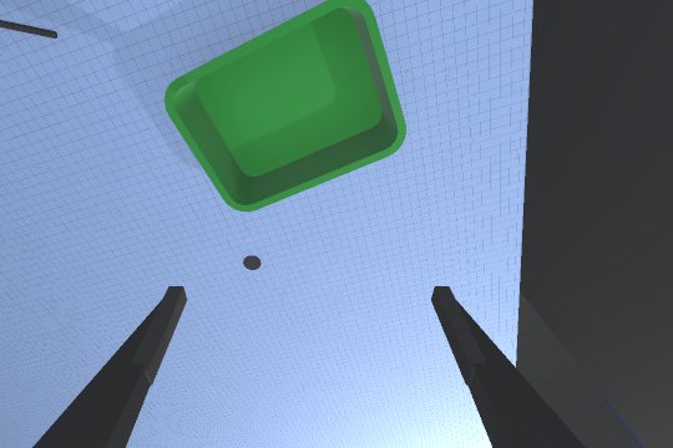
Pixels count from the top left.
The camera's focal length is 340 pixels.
lateral gap from the fingertips to the coin - Left by 65 millimeters
nearer jaws the bin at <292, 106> vs the spot at <24, 91> - The bin
the driver bit left/right from fingers - Left by 220 millimeters
fingertips to the spot at <96, 177> along approach axis - 201 millimeters
